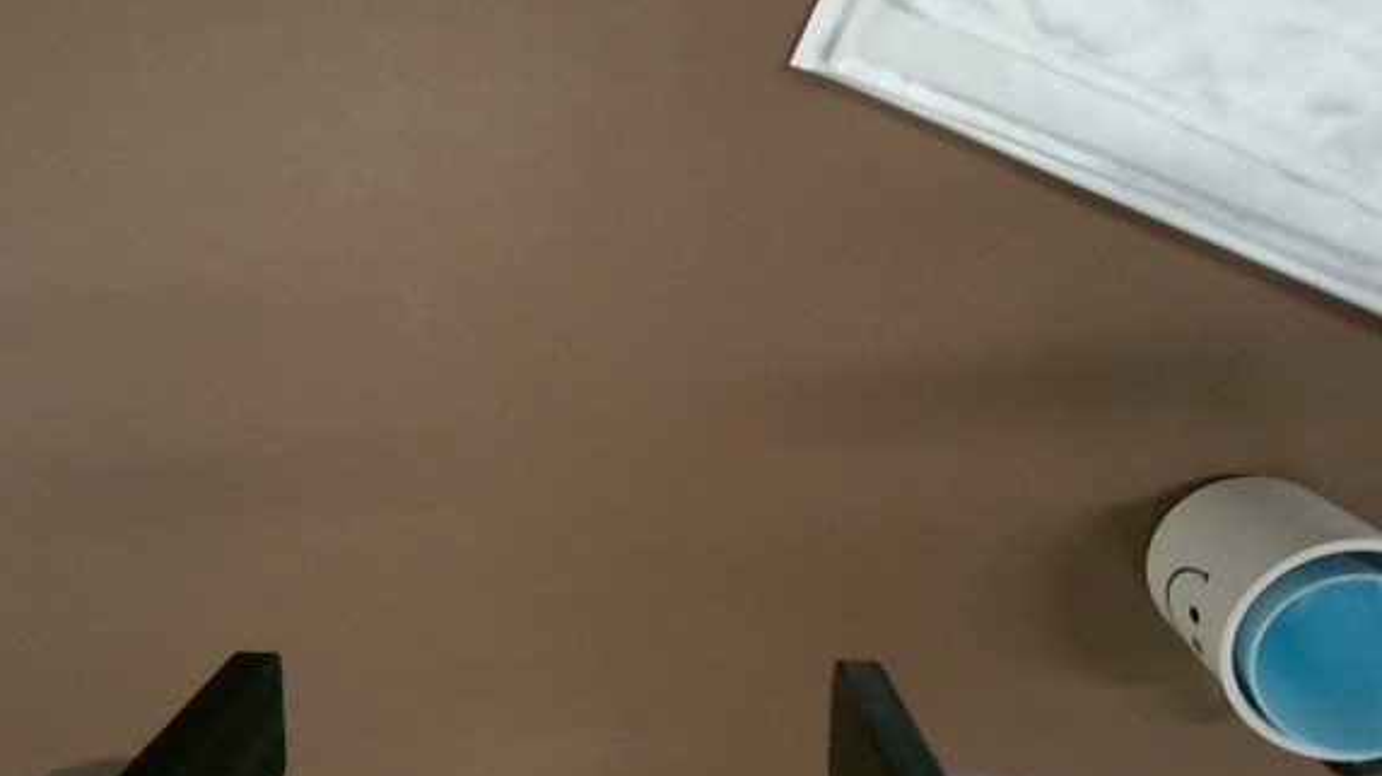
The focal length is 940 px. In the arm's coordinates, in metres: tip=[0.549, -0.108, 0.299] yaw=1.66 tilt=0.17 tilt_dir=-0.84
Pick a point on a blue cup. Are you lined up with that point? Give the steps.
Blue cup: at (1310, 637)
Where the gripper would land: (680, 363)
Offset right in the image ≈ 0.261 m
Offset up in the image ≈ -0.099 m
Image right, in the arm's axes = (cos(yaw), sin(yaw)) = (cos(1.66), sin(1.66)) = (-0.089, 0.996)
Image up, in the arm's axes = (-sin(yaw), cos(yaw)) = (-0.996, -0.089)
Move = offset right * image right + offset up * image up = 0.261 * (-0.089, 0.996) + (-0.099) * (-0.996, -0.089) = (0.075, 0.269) m
Target = tip + move = (0.549, -0.108) + (0.075, 0.269) = (0.624, 0.161) m
Distance to move = sqrt(0.075^2 + 0.269^2) = 0.279 m
Lined up (within 0.02 m)? 0.279 >= 0.02, so no
